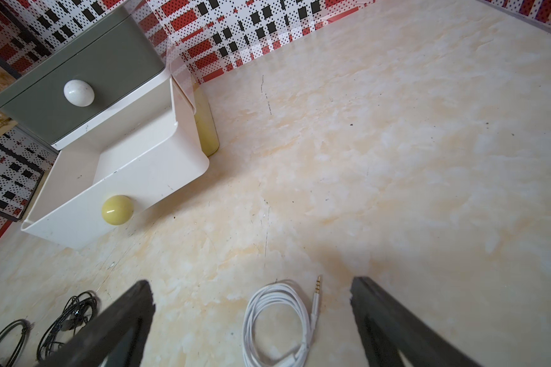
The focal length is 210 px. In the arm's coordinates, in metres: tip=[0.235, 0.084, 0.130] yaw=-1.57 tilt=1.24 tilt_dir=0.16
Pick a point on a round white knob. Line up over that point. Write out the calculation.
Round white knob: at (79, 94)
Where the gripper would land: (308, 336)
Gap right in the image ≈ -0.196 m
Gap up in the image ≈ 0.204 m
Image right, in the arm's axes = (cos(yaw), sin(yaw)) = (cos(-1.57), sin(-1.57)) = (0.001, -1.000)
Image up, in the arm's axes = (-sin(yaw), cos(yaw)) = (1.000, 0.001)
Move = gap right * image right + gap up * image up = -0.196 * (0.001, -1.000) + 0.204 * (1.000, 0.001) = (0.204, 0.196) m
Goal = tip + move = (0.235, 0.084) + (0.204, 0.196) = (0.439, 0.280) m
Length of the move = sqrt(0.204^2 + 0.196^2) = 0.283 m
Already lined up (within 0.02 m)? 0.283 >= 0.02, so no
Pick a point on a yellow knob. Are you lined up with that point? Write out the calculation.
Yellow knob: at (117, 208)
Where the gripper would land: (308, 336)
Gap right in the image ≈ -0.155 m
Gap up in the image ≈ 0.092 m
Image right, in the arm's axes = (cos(yaw), sin(yaw)) = (cos(-1.57), sin(-1.57)) = (0.001, -1.000)
Image up, in the arm's axes = (-sin(yaw), cos(yaw)) = (1.000, 0.001)
Move = gap right * image right + gap up * image up = -0.155 * (0.001, -1.000) + 0.092 * (1.000, 0.001) = (0.092, 0.155) m
Goal = tip + move = (0.235, 0.084) + (0.092, 0.155) = (0.327, 0.239) m
Length of the move = sqrt(0.092^2 + 0.155^2) = 0.180 m
Lined up (within 0.02 m)? 0.180 >= 0.02, so no
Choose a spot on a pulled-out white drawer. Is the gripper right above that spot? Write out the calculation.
Pulled-out white drawer: at (136, 171)
Where the gripper would land: (308, 336)
Gap right in the image ≈ -0.128 m
Gap up in the image ≈ 0.119 m
Image right, in the arm's axes = (cos(yaw), sin(yaw)) = (cos(-1.57), sin(-1.57)) = (0.001, -1.000)
Image up, in the arm's axes = (-sin(yaw), cos(yaw)) = (1.000, 0.001)
Move = gap right * image right + gap up * image up = -0.128 * (0.001, -1.000) + 0.119 * (1.000, 0.001) = (0.119, 0.128) m
Goal = tip + move = (0.235, 0.084) + (0.119, 0.128) = (0.354, 0.212) m
Length of the move = sqrt(0.119^2 + 0.128^2) = 0.175 m
Lined up (within 0.02 m)? 0.175 >= 0.02, so no
